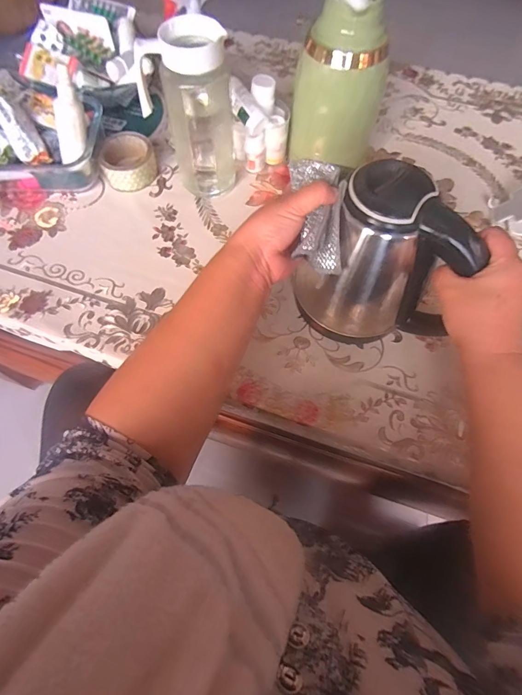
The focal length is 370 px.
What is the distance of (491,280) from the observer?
322 millimetres

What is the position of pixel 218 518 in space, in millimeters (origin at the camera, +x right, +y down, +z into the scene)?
(-29, 116, 252)

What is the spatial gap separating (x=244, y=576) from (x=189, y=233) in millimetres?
466

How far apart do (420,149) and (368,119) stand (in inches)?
6.55

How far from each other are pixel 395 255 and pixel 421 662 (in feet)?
1.075

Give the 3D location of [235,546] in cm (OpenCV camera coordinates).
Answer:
(-1.6, 12.6, 23.4)

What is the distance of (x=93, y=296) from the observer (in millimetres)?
507

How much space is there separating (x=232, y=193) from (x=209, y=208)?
4.8 cm

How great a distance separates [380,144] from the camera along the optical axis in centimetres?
65.6

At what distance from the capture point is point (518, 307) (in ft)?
1.068

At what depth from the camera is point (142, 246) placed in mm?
542

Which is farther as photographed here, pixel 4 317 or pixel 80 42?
pixel 80 42

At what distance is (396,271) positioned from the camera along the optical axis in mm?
396

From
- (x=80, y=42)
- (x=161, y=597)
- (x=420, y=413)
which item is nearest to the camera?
(x=161, y=597)

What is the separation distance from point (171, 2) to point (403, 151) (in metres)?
0.425

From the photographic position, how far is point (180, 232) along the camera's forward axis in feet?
1.833

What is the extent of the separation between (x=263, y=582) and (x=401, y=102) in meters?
0.819

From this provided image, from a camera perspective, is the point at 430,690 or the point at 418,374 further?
the point at 418,374

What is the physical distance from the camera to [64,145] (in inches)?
21.09

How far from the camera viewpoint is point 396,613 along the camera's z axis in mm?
263

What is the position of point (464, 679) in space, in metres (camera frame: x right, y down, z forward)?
(0.132, 0.216, 0.240)

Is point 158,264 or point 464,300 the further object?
point 158,264

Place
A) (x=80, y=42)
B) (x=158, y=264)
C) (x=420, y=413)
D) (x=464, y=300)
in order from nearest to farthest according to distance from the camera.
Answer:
(x=464, y=300)
(x=420, y=413)
(x=158, y=264)
(x=80, y=42)
